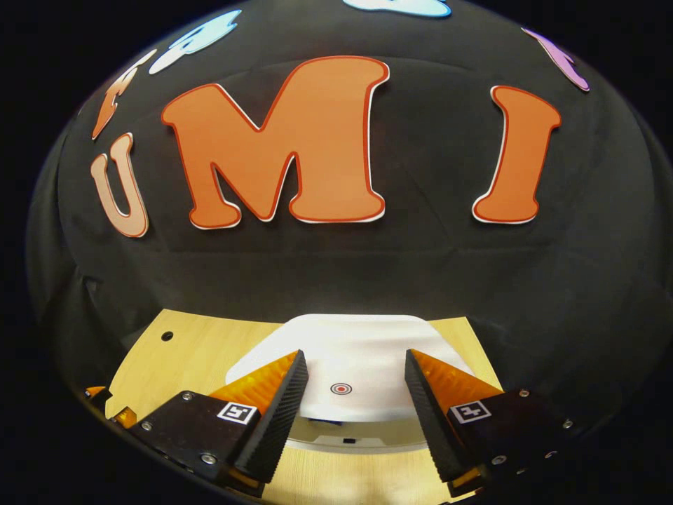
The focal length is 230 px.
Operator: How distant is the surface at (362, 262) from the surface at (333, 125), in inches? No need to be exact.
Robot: 11 in
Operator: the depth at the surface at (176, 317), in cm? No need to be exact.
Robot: 70 cm
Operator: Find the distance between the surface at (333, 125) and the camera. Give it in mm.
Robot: 261 mm
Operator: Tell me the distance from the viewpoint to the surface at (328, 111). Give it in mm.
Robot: 248 mm
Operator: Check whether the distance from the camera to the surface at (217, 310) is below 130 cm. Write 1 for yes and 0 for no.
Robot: 1
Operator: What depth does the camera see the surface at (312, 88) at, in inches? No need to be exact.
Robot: 9 in
